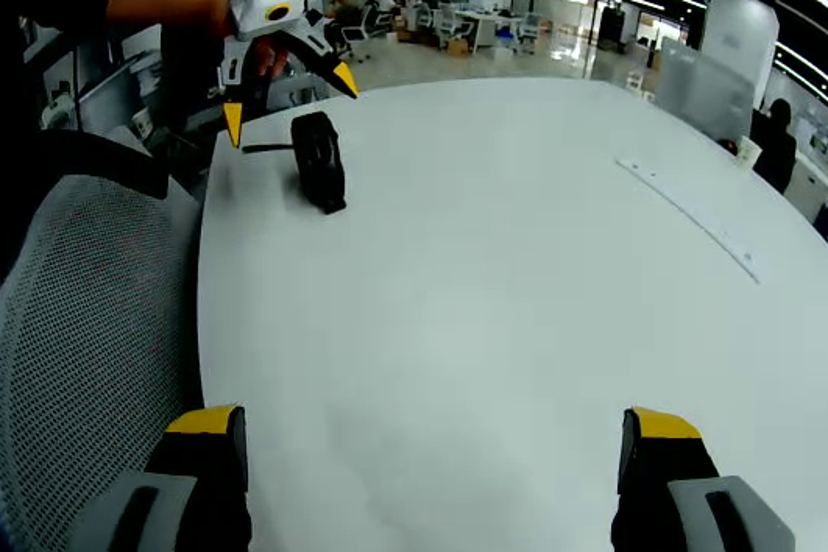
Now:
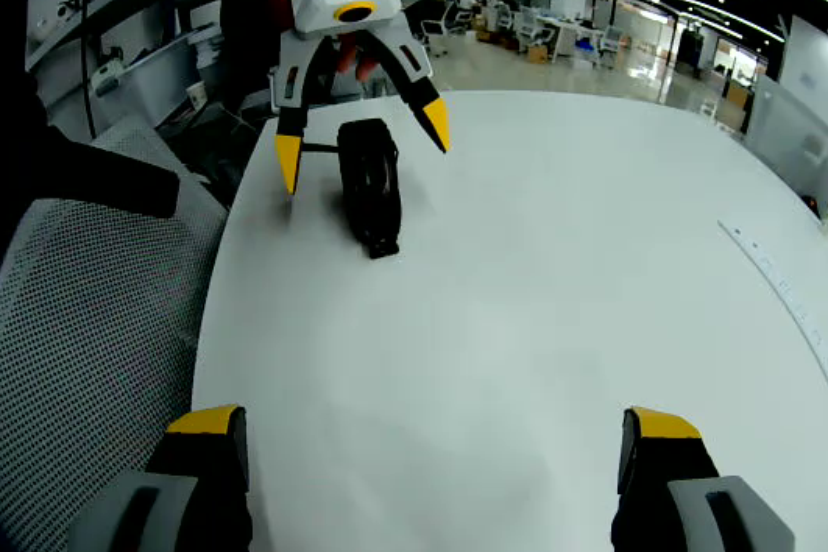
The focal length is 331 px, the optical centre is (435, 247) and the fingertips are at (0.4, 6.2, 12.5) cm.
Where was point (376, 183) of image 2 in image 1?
[324, 156]
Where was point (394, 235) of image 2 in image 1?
[342, 196]
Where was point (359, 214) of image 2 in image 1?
[313, 184]
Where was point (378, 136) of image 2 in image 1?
[322, 123]
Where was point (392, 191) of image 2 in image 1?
[336, 164]
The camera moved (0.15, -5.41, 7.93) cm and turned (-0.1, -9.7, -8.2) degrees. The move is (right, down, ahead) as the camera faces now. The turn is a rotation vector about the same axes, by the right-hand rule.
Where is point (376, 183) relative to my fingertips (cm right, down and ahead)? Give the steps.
Same point in image 1: (324, 156)
Lens distortion: too large to triangulate
Depth ≈ 25.8 cm
Right of the camera ≈ -4.7 cm
Down from the camera ≈ -5.1 cm
Offset = (right, down, depth) - fingertips = (-4.7, -5.1, 25.8) - (0.4, 6.2, 12.5) = (-5.1, -11.3, 13.3) cm
Between the fingers? no
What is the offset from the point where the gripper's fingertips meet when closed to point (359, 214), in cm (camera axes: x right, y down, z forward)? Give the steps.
Same point in image 1: (313, 184)
Lens distortion: too large to triangulate
Depth ≈ 26.2 cm
Right of the camera = (x - centre x) · depth / focal length = (359 - 435) · 26.2 / 331 = -6.0 cm
Down from the camera = (y - centre y) · depth / focal length = (214 - 247) · 26.2 / 331 = -2.6 cm
Offset = (right, down, depth) - fingertips = (-6.0, -2.6, 26.2) - (0.4, 6.2, 12.5) = (-6.4, -8.8, 13.7) cm
Between the fingers? no
